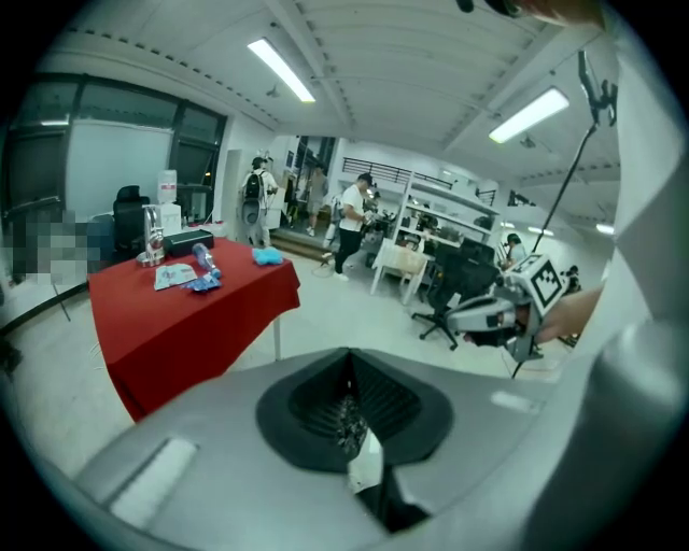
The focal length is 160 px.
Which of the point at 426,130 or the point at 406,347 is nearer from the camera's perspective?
the point at 406,347

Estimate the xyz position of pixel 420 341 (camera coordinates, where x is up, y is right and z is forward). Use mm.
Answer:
(-820, 820, 1620)

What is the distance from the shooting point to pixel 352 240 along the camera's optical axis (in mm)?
2465

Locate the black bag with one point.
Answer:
(346, 422)

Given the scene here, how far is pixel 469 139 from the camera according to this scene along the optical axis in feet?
6.610

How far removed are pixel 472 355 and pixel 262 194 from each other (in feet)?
12.519

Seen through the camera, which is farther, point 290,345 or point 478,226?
point 478,226

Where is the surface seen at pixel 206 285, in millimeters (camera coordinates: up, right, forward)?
(-60, -471, 444)

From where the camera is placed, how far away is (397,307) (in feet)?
7.265

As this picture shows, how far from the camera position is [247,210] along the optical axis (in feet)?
8.271

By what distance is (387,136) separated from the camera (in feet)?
9.102

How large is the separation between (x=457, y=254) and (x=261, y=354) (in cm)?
186.5

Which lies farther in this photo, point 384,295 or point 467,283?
point 384,295

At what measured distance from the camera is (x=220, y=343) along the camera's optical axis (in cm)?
45.0

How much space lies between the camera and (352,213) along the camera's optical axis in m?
2.217

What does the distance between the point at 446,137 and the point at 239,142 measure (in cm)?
403.4

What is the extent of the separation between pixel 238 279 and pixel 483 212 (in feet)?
13.512

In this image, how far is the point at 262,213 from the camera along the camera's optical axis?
2.614 meters
